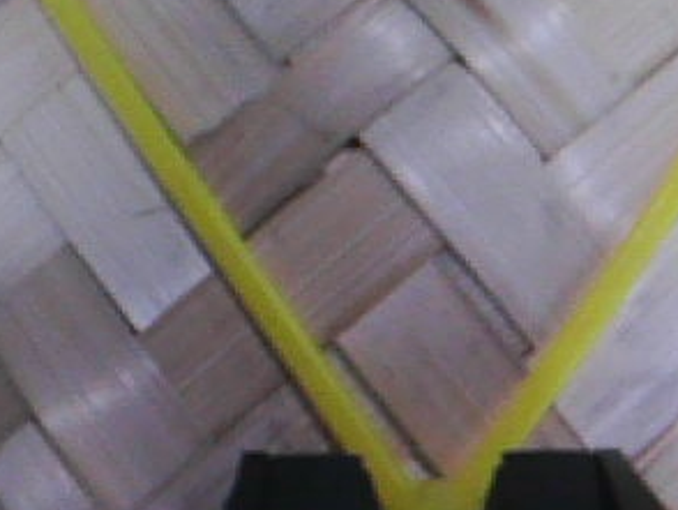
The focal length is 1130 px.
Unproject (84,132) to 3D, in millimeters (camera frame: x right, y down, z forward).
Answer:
(-29, -14, 134)

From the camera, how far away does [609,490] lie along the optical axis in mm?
102

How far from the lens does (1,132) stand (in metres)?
0.137

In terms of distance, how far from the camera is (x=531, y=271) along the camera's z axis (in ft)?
0.424

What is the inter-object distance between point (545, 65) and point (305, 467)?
58 mm

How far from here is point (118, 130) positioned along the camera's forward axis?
0.134 meters

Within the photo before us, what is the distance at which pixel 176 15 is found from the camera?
136 mm

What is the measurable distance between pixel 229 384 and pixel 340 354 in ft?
0.041

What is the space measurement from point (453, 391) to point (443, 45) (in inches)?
1.61

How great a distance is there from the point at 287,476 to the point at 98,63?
0.187 ft

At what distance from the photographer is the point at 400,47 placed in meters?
0.134

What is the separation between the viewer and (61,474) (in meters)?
0.128

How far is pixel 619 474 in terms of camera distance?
104 millimetres

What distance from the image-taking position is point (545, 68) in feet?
0.443

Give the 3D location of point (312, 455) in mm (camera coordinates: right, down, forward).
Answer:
(-2, 19, 110)

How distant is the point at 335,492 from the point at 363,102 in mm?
48

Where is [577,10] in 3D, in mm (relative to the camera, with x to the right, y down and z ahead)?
(29, -30, 137)
